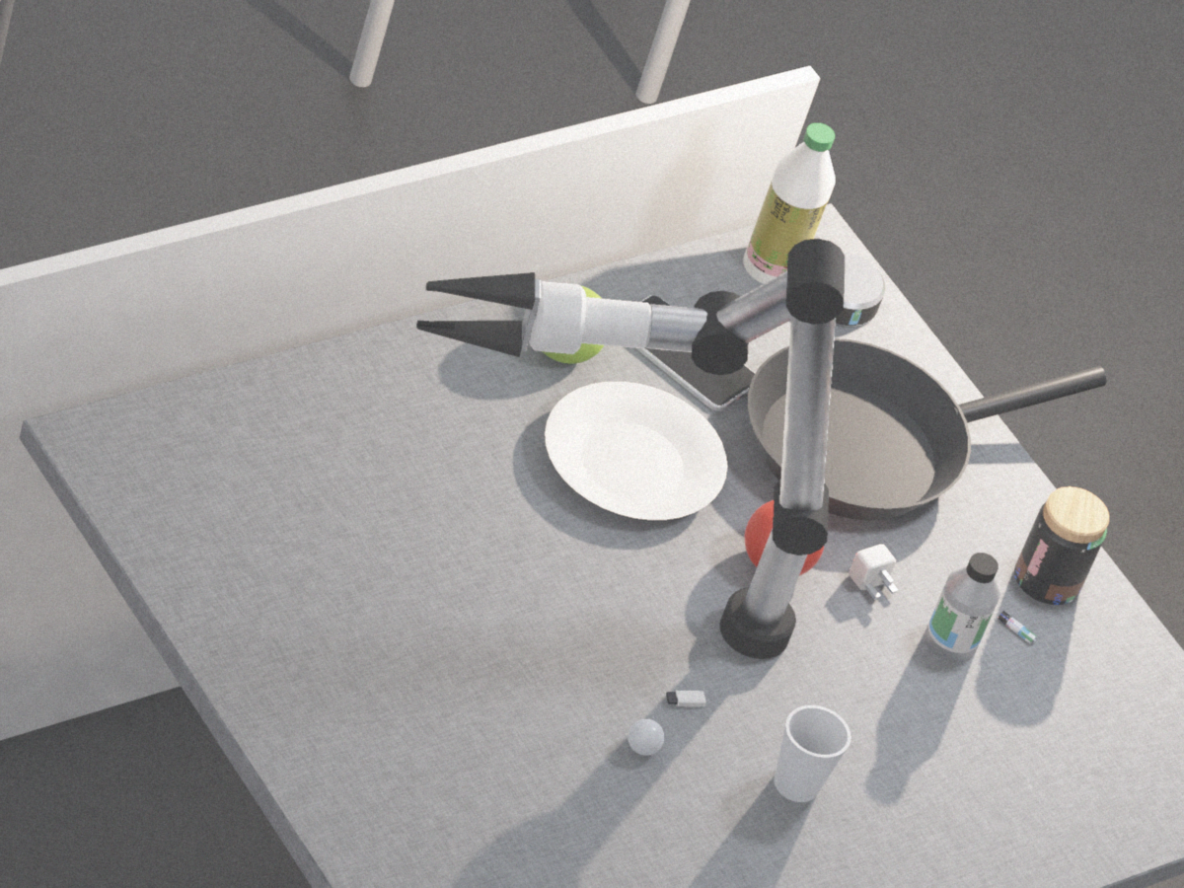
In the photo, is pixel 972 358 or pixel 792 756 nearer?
pixel 792 756

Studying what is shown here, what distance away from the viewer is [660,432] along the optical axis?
17.993 ft

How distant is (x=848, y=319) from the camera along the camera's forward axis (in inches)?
222.60

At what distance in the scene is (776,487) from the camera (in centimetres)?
521.1

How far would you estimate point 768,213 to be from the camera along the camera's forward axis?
5.628 m

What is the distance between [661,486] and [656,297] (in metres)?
0.271

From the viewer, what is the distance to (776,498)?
204.70 inches

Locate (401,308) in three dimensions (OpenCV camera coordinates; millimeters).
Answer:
(-203, -145, 5670)

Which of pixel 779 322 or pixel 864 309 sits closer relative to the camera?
pixel 779 322

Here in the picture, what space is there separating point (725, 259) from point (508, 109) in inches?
44.70

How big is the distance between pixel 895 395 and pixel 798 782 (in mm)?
589

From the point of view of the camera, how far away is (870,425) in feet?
18.261

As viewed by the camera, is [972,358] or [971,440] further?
[972,358]

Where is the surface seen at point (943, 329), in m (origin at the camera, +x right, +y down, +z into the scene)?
(0.442, -0.145, 6.689)

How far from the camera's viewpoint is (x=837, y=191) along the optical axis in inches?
268.46

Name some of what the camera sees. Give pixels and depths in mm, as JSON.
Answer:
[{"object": "bottle", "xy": [964, 610], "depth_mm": 5311}, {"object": "plate", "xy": [635, 450], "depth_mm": 5459}]

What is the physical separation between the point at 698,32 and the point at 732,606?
1.813 metres

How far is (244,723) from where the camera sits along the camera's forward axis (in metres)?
5.087
